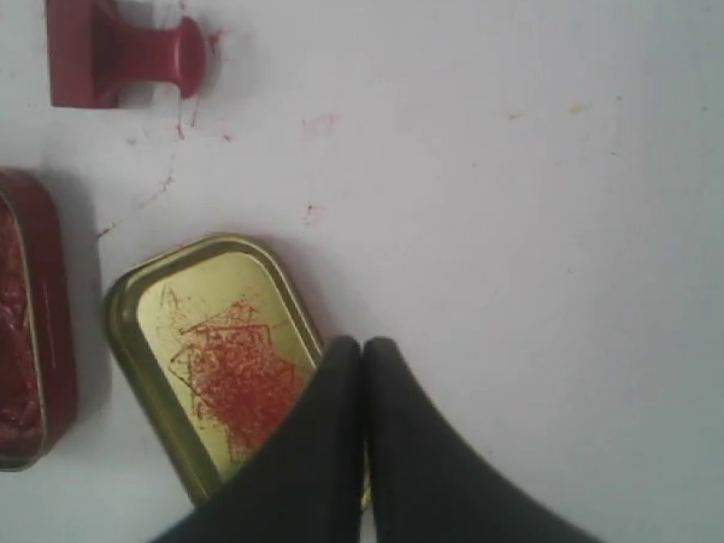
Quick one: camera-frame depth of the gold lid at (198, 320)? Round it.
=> 10in.
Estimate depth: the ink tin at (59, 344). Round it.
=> It's roughly 10in from the lens.
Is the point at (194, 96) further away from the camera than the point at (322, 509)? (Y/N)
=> Y
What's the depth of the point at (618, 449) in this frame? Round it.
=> Its depth is about 9in.
